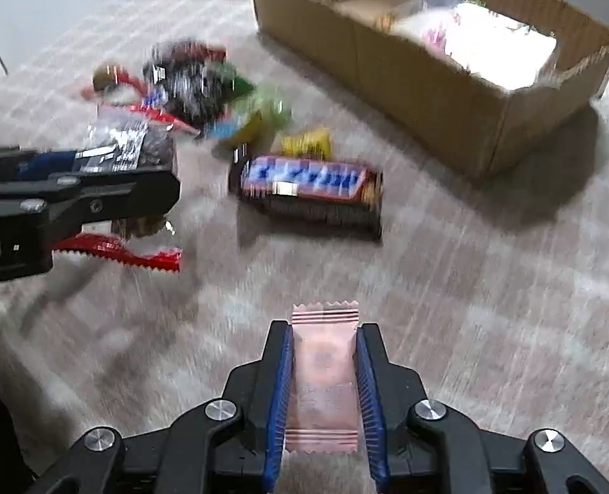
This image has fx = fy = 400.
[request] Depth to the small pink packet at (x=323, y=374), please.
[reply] 11.3 cm
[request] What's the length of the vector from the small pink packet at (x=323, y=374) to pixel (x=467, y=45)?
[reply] 20.7 cm
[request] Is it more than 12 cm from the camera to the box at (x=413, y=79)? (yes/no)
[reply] yes
